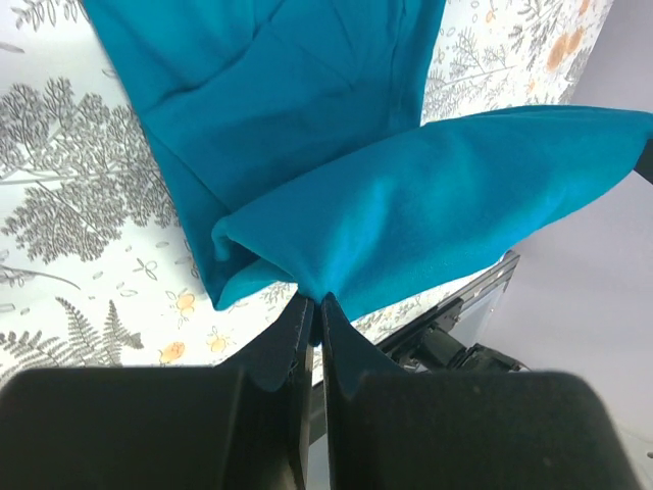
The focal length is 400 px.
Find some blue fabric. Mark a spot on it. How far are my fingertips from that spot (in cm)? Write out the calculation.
Where the fingertips would meet: pixel (314, 297), depth ≈ 14.9 cm
Blue fabric: pixel (278, 107), depth ≈ 23.0 cm
Ahead = object depth − fingertip depth = 23.0 − 14.9 = 8.1 cm
Right of the fingertips ≈ -2.2 cm
Down from the fingertips ≈ -9.9 cm
Straight-line distance = √(ahead² + right² + down²) = √(8.1² + (-2.2)² + (-9.9)²) = 13.0 cm
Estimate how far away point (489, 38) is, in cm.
35.5
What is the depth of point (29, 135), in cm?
16.8
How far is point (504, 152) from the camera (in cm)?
18.0
